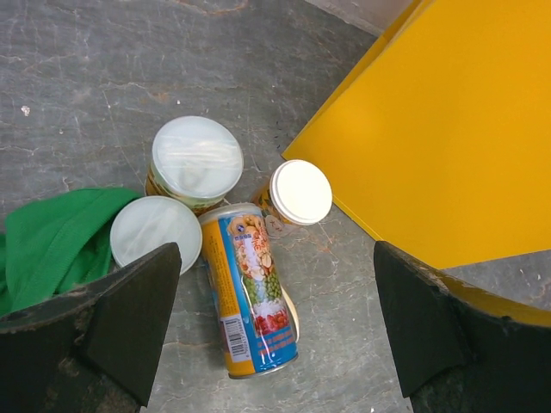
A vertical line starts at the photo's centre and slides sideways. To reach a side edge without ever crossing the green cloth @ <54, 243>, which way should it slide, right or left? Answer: right
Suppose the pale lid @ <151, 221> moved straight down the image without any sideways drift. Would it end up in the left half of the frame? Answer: yes
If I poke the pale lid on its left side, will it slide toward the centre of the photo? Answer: yes
